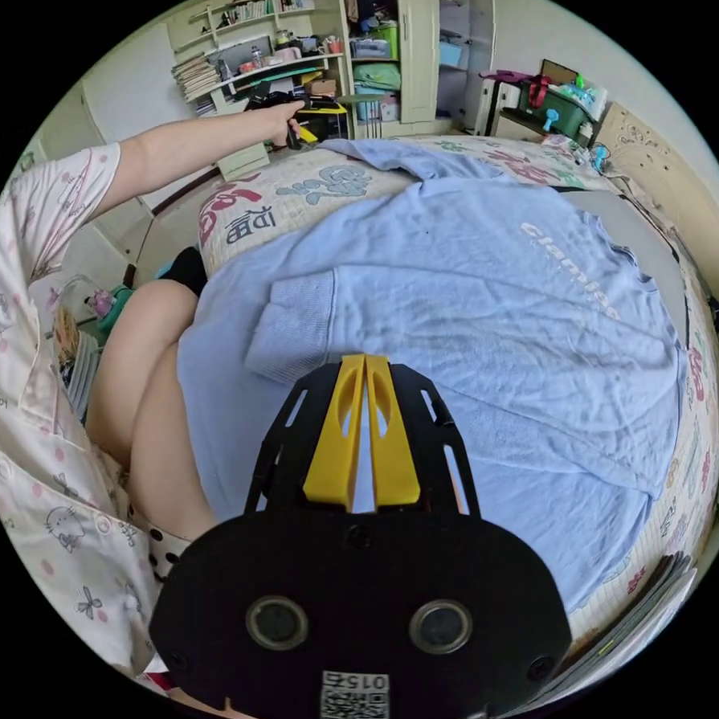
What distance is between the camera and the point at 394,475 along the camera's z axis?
0.06 meters

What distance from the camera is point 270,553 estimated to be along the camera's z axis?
0.128ft

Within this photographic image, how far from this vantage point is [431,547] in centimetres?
4.0

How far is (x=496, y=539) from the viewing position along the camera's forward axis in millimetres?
40

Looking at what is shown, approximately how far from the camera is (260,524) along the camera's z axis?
0.04 m

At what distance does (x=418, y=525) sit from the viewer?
0.148 feet
